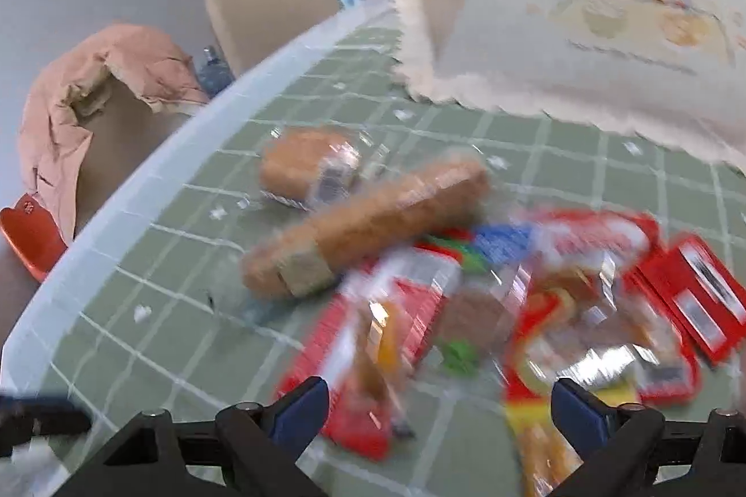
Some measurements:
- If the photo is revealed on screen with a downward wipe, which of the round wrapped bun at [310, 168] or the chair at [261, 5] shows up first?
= the chair
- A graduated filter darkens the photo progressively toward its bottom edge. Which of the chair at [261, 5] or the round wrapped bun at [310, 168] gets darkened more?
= the round wrapped bun
